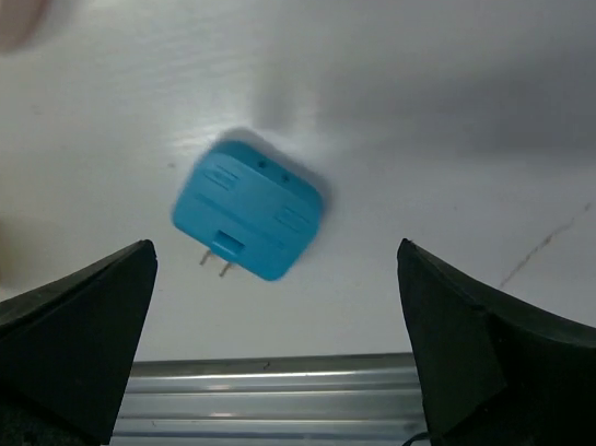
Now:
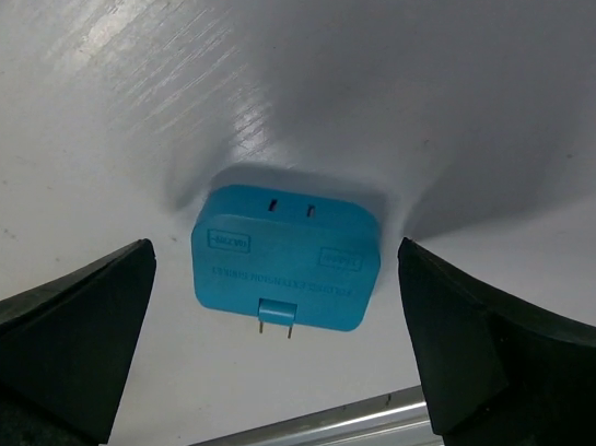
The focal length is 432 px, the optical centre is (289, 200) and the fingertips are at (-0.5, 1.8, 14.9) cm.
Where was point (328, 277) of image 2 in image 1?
[277, 230]
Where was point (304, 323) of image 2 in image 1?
[240, 263]
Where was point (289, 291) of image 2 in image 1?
[243, 232]
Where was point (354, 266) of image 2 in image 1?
[298, 228]
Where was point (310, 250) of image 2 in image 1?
[274, 205]
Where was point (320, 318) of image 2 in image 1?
[254, 263]
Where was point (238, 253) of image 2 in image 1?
[222, 188]
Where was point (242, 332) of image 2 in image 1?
[188, 259]
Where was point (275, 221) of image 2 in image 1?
[261, 174]
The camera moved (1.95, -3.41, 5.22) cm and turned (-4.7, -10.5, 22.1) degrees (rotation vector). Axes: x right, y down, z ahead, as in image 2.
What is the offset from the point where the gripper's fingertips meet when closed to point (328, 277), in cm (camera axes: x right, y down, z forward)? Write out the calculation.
Match in image 1: (277, 230)
Lens distortion: small
With the camera's turn undone = (277, 230) rotated by (4.7, 10.5, -22.1) degrees = (360, 183)
Disparity in y = 183 - 277 = -94 px
Pixels from centre = 183 - 200 = -17 px
Depth = (focal length * move down - pixels from centre * move ahead) / disparity = (432 * (-3.41) - (-17) * 5.22) / (-94) = (-1473.12 - (-88.74)) / (-94) = -1384.38 / (-94) = 14.7 cm
Right of the camera = (x - centre x) * depth / focal length = (328 - 289) * 14.7 / 432 = 1.3 cm
Down from the camera = (y - centre y) * depth / focal length = (277 - 200) * 14.7 / 432 = 2.6 cm
Offset = (right, down, depth) - fingertips = (1.3, 2.6, 14.7) - (-0.5, 1.8, 14.9) = (1.8, 0.8, -0.2) cm
Between the fingers? yes
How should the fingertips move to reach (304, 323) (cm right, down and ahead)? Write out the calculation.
Match in image 1: (240, 263)
Lens distortion: small
With the camera's turn undone = (240, 263) rotated by (4.7, 10.5, -22.1) degrees = (338, 227)
Disparity in y = 227 - 323 = -96 px
Pixels from centre = 227 - 200 = 27 px
Depth = (focal length * move down - pixels from centre * move ahead) / disparity = (432 * (-3.41) - 27 * 5.22) / (-96) = (-1473.12 - 140.94) / (-96) = -1614.06 / (-96) = 16.8 cm
Right of the camera = (x - centre x) * depth / focal length = (304 - 289) * 16.8 / 432 = 0.6 cm
Down from the camera = (y - centre y) * depth / focal length = (323 - 200) * 16.8 / 432 = 4.8 cm
Offset = (right, down, depth) - fingertips = (0.6, 4.8, 16.8) - (-0.5, 1.8, 14.9) = (1.1, 3.0, 1.9) cm
Between the fingers? no
